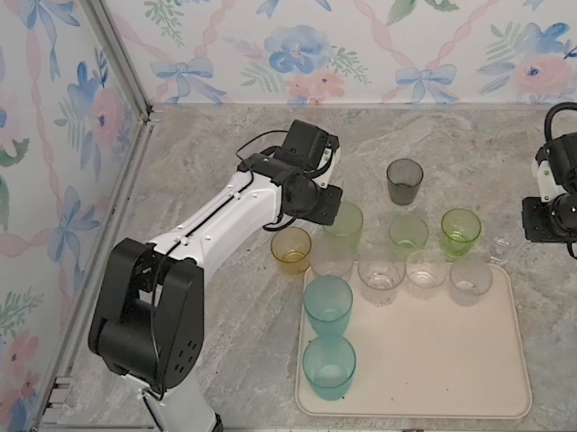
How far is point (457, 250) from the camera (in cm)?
95.6
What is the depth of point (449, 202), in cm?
107.6
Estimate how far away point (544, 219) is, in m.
0.759
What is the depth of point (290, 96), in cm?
126.4
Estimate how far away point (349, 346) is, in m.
0.765
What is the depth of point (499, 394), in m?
0.821
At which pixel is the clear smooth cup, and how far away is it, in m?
(380, 272), 0.955 m
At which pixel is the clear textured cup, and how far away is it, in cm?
(426, 270), 95.0 cm
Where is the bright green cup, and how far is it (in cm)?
(460, 229), 101.8 cm
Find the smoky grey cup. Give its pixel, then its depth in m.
(404, 175), 1.108 m
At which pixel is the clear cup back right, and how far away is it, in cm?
(481, 198), 108.4 cm
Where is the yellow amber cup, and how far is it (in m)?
(291, 246), 0.994 m
